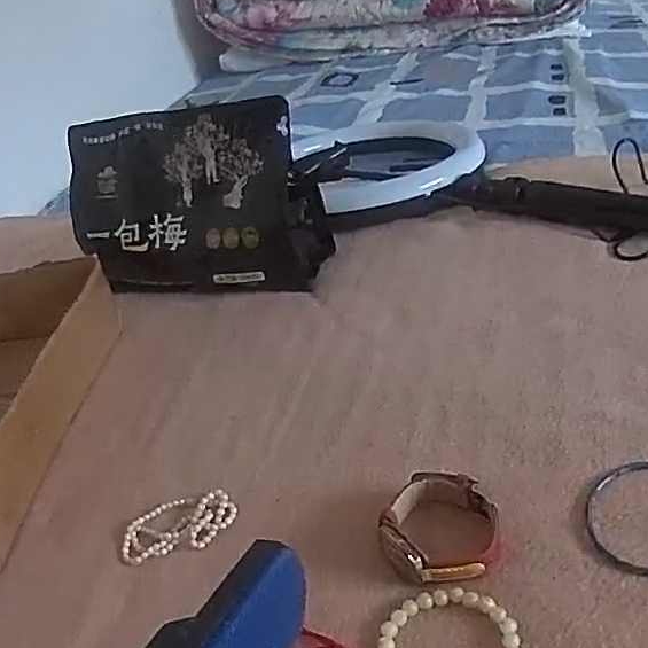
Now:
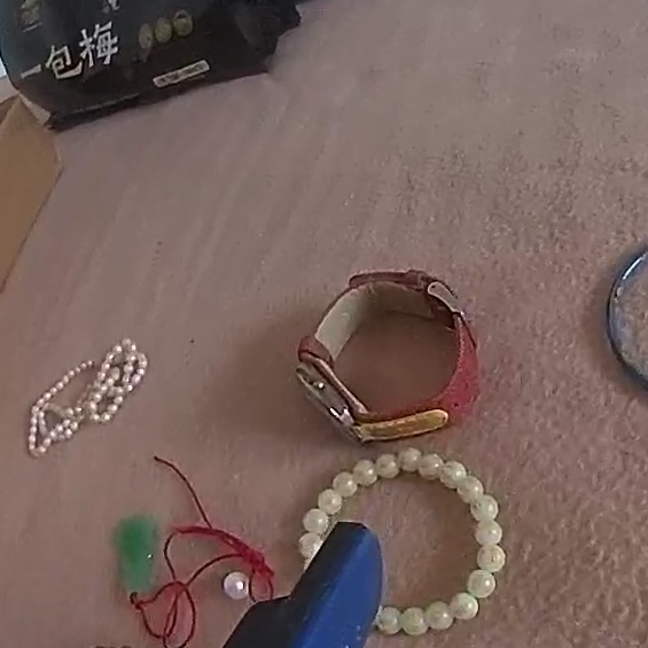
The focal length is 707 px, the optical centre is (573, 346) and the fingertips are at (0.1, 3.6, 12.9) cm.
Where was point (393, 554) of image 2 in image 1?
out of view
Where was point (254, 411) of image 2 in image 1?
[334, 553]
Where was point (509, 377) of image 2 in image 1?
[521, 548]
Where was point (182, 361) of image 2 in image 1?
[269, 512]
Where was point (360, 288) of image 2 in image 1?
[422, 481]
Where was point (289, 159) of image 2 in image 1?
[344, 371]
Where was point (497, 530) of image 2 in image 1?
[517, 639]
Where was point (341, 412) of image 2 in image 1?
[413, 560]
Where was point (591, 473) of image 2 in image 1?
[575, 607]
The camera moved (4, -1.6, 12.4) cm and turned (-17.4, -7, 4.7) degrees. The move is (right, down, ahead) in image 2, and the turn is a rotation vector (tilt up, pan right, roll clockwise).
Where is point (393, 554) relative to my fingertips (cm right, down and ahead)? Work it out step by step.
Match in image 1: out of view, so can't triangulate
Estimated depth ≈ 19.2 cm
Right of the camera ≈ -5.1 cm
Down from the camera ≈ 6.0 cm
From the fingertips = (right, down, depth) - fingertips = (-5.1, 6.0, 19.2) - (0.1, 3.6, 12.9) = (-5.2, 2.4, 6.3) cm
Would closing now pinch that exact spot? no
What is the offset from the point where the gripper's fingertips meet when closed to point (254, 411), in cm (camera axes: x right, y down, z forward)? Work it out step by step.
Match in image 1: (334, 553)
Lens distortion: large, but it mostly cancels out here
Corrected for the turn = (334, 553) rotated by (17.4, 7, -4.7) degrees = (443, 344)
Disparity in x = 443 - 254 = 189 px
Pixels from centre = 443 - 573 = -130 px
Depth = (focal length × move right - pixels from centre × move ahead) / disparity = (707 × 4 - (-130) × 12.4) / 189 = (2828 - (-1612)) / 189 = 4440 / 189 = 23.5 cm
Right of the camera ≈ -11.5 cm
Down from the camera ≈ 2.3 cm
From the fingertips = (right, down, depth) - fingertips = (-11.5, 2.3, 23.5) - (0.1, 3.6, 12.9) = (-11.6, -1.3, 10.6) cm
Would closing now pinch that exact spot? no
